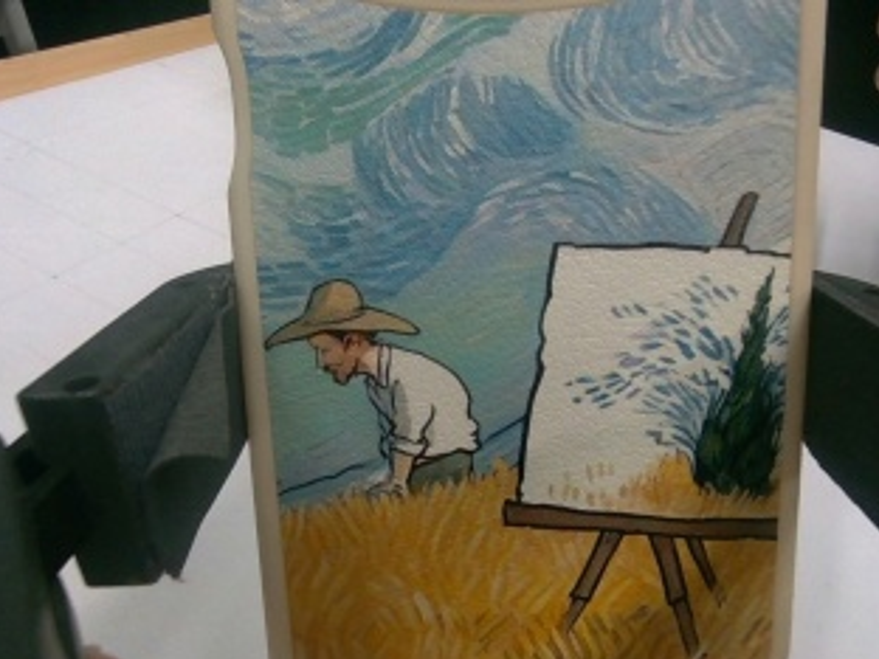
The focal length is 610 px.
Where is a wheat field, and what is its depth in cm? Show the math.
Position in the image: (429, 587)
Edges: (288, 570), (773, 570)
Apparent span = 773 - 288 = 485 px
Real span: about 6.9 cm
Distance = focal length * real span / apparent span = 610 * 6.9 / 485 = 8.7 cm
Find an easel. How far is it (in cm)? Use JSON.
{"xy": [621, 525], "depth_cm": 8.4}
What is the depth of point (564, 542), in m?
0.084
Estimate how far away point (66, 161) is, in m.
0.299
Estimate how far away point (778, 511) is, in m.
0.085
